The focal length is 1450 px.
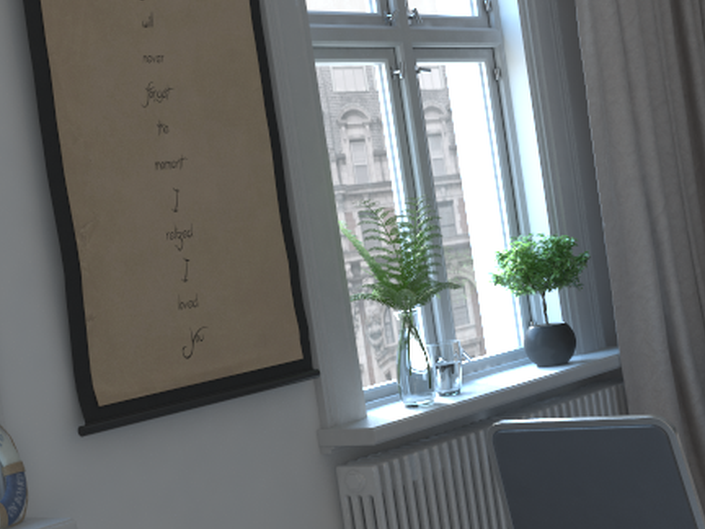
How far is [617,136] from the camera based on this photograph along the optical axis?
4.56m

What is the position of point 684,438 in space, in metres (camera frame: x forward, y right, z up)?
(4.59, 1.03, -0.54)

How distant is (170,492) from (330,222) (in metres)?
0.88

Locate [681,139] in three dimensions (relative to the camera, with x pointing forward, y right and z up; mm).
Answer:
(4853, 1062, 402)

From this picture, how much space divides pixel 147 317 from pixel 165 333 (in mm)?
65

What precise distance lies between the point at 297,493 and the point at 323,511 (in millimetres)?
110

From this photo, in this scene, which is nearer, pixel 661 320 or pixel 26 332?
pixel 26 332

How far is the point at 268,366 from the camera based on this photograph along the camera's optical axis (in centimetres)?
350

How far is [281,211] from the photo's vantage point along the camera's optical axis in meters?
3.60

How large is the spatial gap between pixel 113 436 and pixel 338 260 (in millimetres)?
887

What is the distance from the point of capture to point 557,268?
4365 millimetres

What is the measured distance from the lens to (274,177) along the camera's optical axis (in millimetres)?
3597

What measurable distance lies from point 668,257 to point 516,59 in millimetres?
775

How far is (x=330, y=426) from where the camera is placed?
3675 mm

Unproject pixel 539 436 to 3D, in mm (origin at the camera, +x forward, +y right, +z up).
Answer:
(2954, 375, -349)

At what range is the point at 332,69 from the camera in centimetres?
408

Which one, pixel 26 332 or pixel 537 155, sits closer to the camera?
pixel 26 332

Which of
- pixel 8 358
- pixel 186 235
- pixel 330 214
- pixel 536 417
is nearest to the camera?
pixel 8 358

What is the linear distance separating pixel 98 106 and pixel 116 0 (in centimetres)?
26

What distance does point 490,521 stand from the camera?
157 inches

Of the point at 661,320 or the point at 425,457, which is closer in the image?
the point at 425,457

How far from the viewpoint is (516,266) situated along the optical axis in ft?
14.5

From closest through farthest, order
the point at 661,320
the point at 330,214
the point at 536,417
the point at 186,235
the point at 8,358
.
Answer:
the point at 8,358, the point at 186,235, the point at 330,214, the point at 536,417, the point at 661,320
